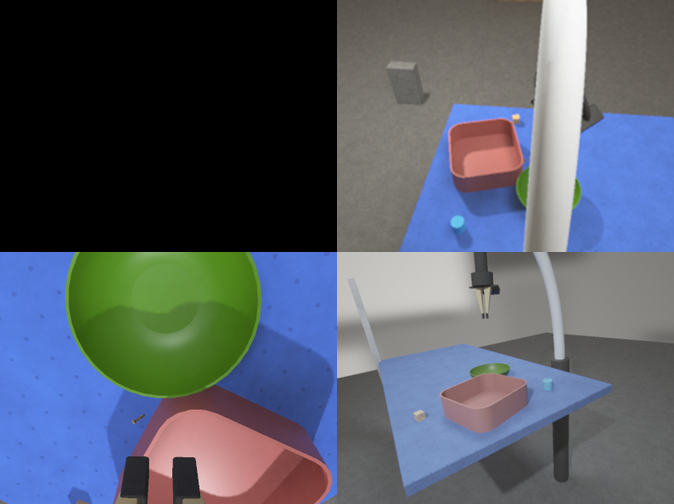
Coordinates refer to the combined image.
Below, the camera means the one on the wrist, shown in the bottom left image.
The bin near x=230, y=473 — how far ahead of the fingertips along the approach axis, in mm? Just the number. 251
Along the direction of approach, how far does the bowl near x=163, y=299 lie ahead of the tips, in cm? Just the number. 25.3
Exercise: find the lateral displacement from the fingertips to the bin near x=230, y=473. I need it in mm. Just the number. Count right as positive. +90
